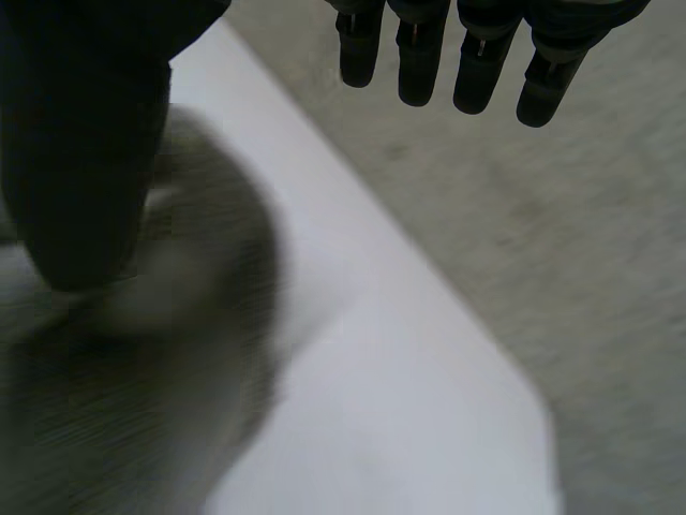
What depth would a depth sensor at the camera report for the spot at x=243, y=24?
65.1 centimeters

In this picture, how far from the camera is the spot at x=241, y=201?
39.1 centimeters

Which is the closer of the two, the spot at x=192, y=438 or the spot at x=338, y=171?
the spot at x=192, y=438

